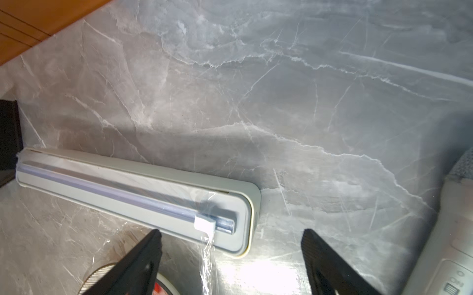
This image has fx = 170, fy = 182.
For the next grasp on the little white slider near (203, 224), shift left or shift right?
Left.
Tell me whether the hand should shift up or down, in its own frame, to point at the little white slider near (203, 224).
Down.
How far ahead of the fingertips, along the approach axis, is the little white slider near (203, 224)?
Approximately 4.0 centimetres.
